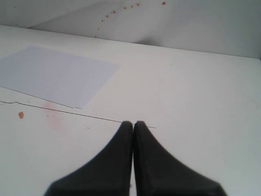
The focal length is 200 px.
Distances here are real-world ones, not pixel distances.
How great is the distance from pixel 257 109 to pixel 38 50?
598 mm

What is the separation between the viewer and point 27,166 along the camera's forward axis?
293 mm

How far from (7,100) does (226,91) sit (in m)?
0.486

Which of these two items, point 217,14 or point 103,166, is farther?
point 217,14

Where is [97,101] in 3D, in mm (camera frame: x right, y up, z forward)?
(-68, -23, 427)

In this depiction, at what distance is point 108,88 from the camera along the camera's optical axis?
0.467m

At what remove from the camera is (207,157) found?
0.324 meters

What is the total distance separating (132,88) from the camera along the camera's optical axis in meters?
0.475

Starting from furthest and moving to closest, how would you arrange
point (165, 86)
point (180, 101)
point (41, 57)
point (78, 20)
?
point (78, 20) → point (41, 57) → point (165, 86) → point (180, 101)

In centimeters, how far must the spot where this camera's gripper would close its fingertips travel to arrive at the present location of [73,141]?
24.1

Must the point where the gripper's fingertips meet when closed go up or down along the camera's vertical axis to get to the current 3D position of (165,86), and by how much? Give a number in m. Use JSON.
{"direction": "up", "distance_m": 0.042}

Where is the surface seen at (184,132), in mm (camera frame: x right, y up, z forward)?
(98, -77, 365)

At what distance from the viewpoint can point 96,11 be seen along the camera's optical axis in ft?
2.202

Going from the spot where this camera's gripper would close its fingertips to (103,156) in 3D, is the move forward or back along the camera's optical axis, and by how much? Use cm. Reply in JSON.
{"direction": "back", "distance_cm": 4.3}

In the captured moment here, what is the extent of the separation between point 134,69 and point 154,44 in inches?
7.54

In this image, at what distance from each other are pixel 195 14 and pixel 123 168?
25.01 inches

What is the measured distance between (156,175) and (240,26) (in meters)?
0.670

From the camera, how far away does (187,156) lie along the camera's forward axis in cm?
32.4

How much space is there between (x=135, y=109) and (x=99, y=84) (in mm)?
120

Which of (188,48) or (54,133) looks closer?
(54,133)

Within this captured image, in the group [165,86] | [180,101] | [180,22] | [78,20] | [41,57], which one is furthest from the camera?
[78,20]

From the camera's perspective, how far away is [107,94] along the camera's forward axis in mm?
448

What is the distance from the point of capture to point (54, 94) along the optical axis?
0.436 metres

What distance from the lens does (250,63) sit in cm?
62.3

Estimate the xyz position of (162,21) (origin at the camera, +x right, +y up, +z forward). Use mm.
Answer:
(104, 218, 647)

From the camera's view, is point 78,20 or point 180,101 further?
point 78,20

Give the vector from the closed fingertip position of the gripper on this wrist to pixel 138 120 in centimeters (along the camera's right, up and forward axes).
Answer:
(1.4, -2.5, 26.2)
